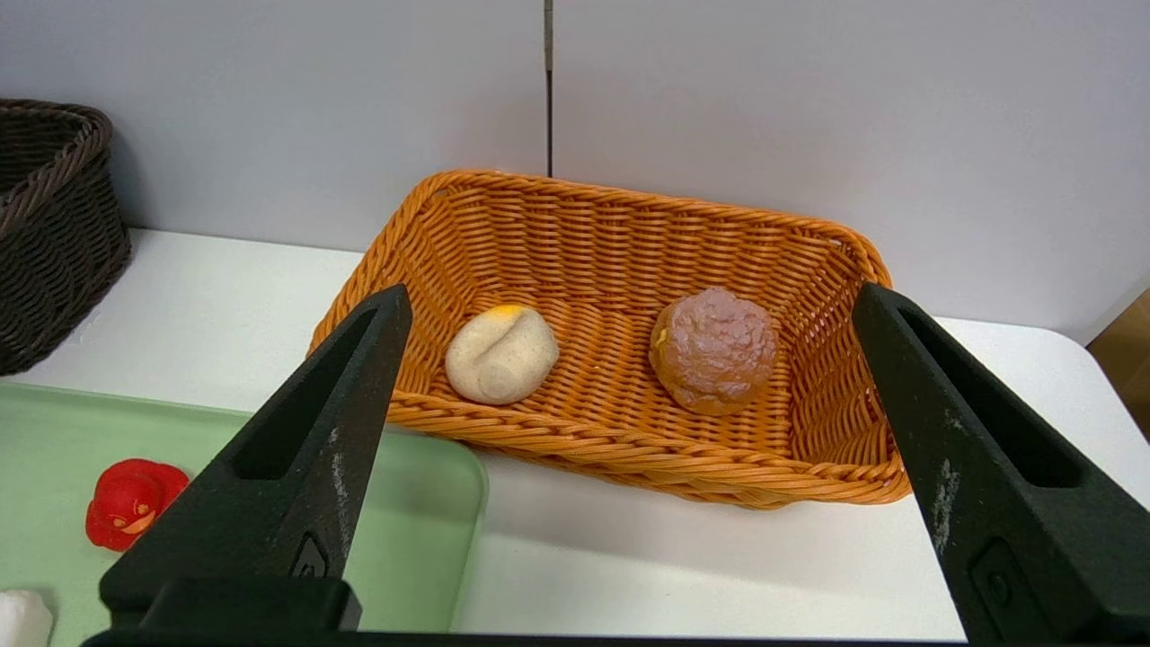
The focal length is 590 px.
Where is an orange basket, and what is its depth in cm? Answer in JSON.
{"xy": [630, 458], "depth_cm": 25.7}
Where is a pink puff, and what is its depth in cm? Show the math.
Pixel: (715, 349)
Opposite edges: (703, 413), (722, 287)
Size in the image = √((722 − 703)² + (413 − 287)²) = 127 px
Actual size ≈ 7.6 cm
Distance = focal length × actual size / size in the image = 590 × 7.6 / 127 = 35.3 cm
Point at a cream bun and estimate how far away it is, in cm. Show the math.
Pixel: (501, 352)
Opposite edges: (457, 391), (544, 322)
Size in the image = √((544 − 457)² + (391 − 322)²) = 111 px
Actual size ≈ 6.5 cm
Distance = focal length × actual size / size in the image = 590 × 6.5 / 111 = 34.5 cm
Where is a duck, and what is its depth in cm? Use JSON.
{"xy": [129, 502], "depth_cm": 28.1}
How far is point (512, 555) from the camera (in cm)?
31.6
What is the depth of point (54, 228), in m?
0.373
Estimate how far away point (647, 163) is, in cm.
38.0
